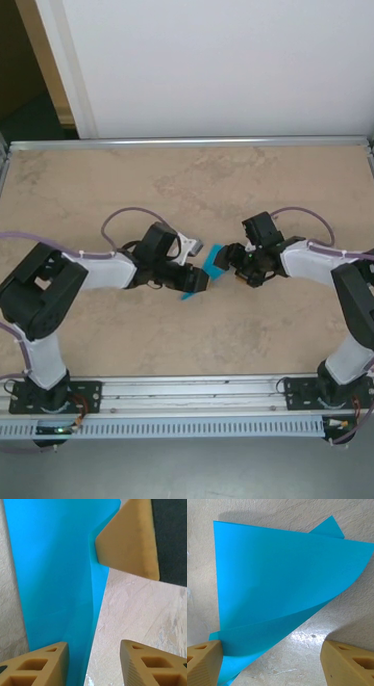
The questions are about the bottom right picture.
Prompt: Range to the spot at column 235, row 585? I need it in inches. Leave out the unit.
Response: 4.3

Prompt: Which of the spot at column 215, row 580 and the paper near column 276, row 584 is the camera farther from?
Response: spot at column 215, row 580

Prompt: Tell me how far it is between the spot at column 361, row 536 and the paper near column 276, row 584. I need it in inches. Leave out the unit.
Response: 2.0

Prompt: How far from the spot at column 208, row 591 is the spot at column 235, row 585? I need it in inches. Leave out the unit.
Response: 1.8

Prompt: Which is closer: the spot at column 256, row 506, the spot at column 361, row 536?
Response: spot at column 361, row 536

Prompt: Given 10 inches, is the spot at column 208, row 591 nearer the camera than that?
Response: Yes

